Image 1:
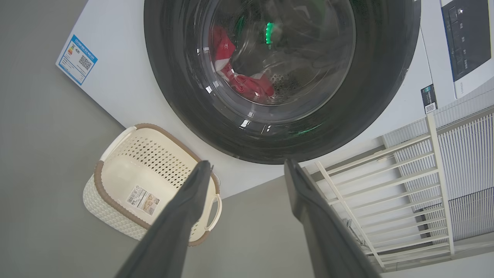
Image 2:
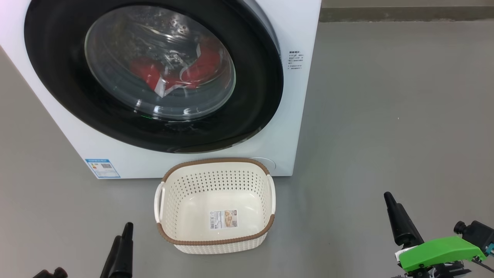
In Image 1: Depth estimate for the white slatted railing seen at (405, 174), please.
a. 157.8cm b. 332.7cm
a
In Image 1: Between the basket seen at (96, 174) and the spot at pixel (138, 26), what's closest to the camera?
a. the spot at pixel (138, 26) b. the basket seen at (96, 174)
b
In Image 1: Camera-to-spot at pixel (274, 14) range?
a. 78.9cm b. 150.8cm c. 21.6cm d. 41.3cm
d
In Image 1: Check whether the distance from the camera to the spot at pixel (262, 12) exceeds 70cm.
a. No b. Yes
a
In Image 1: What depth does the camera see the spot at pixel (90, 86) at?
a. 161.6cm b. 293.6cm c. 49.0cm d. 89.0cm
c
